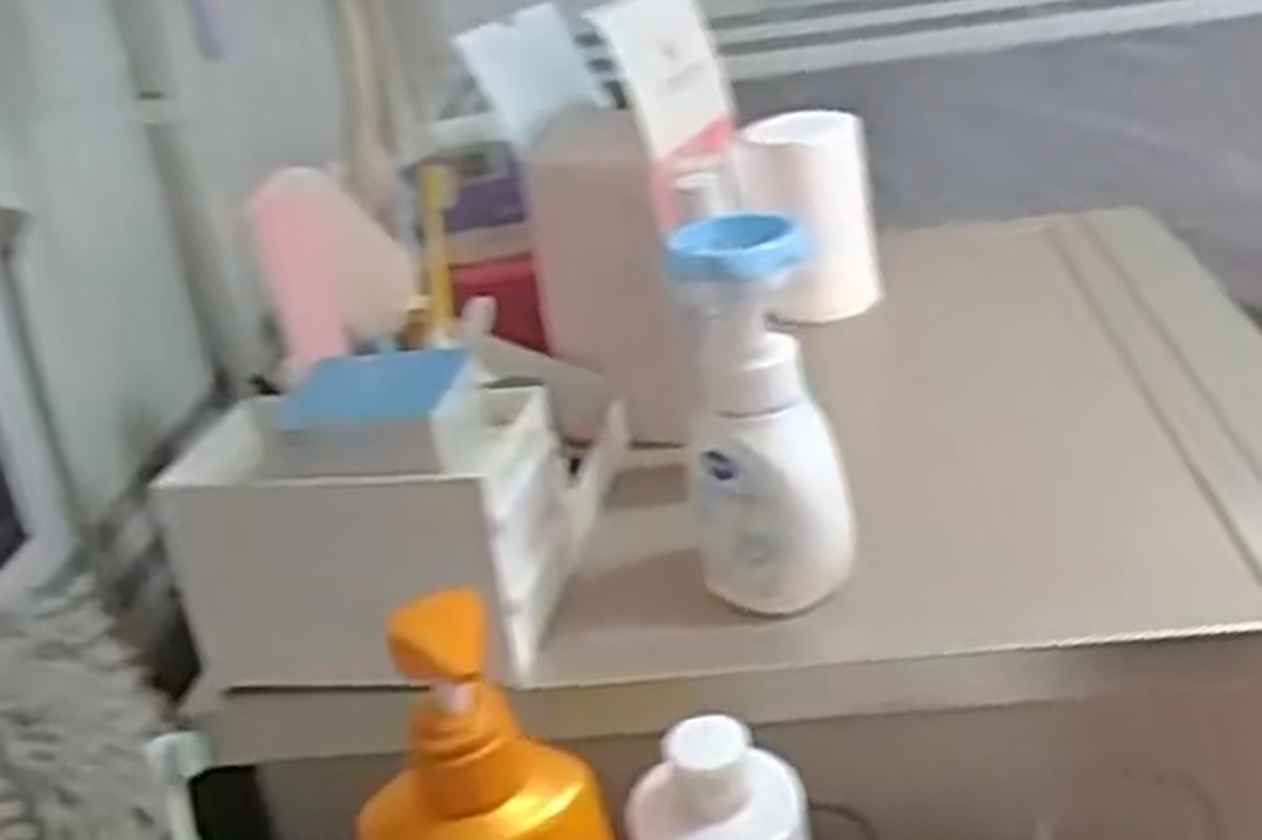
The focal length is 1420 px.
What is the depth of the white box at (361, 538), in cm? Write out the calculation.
Opposite edges: (150, 488), (621, 459)
Real size ~ 22.9 cm
Size in pixels = sqrt((621 - 150)**2 + (488 - 459)**2) = 472 px
Depth = focal length * real size / size in pixels = 1420 * 22.9 / 472 = 68.9 cm
